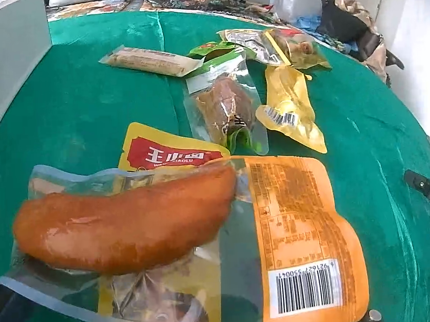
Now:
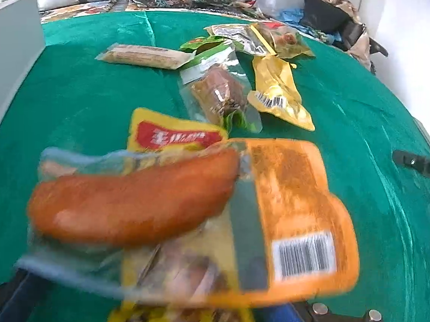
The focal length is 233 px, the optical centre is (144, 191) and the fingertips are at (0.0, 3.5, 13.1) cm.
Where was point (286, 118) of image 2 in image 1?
[297, 138]
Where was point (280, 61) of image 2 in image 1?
[294, 72]
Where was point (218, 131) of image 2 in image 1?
[219, 151]
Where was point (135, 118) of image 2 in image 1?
[130, 133]
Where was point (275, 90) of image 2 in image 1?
[287, 105]
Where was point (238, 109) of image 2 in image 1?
[245, 127]
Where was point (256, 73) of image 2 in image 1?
[268, 85]
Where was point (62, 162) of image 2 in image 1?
[51, 180]
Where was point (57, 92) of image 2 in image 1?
[58, 95]
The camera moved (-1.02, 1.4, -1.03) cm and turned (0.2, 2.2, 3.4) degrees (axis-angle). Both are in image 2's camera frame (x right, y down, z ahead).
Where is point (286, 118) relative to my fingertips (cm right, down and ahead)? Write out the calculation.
In image 1: (297, 138)
Lens distortion: too large to triangulate
Estimated depth ~ 16.4 cm
Right of the camera ~ 12.0 cm
Down from the camera ~ -6.1 cm
Offset = (right, down, depth) - fingertips = (12.0, -6.1, 16.4) - (0.0, 3.5, 13.1) = (12.0, -9.6, 3.3) cm
Would closing now pinch that exact spot? no
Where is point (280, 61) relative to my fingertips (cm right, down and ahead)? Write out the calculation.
In image 1: (294, 72)
Lens distortion: too large to triangulate
Estimated depth ~ 21.0 cm
Right of the camera ~ 16.2 cm
Down from the camera ~ -15.4 cm
Offset = (right, down, depth) - fingertips = (16.2, -15.4, 21.0) - (0.0, 3.5, 13.1) = (16.2, -18.9, 7.9) cm
Would closing now pinch that exact spot? no
